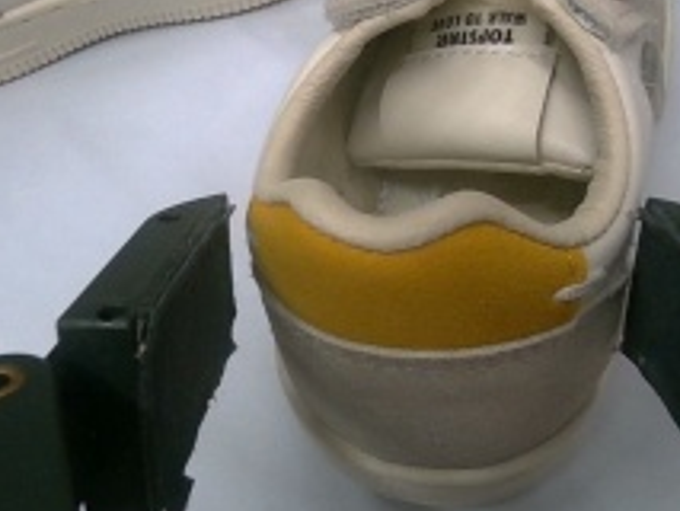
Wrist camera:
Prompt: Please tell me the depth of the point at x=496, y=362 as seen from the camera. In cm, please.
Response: approx. 9.1 cm

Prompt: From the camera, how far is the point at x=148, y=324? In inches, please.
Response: approx. 2.7 in

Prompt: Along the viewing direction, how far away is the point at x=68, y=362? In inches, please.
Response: approx. 2.7 in

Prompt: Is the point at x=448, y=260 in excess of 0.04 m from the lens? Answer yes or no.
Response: yes

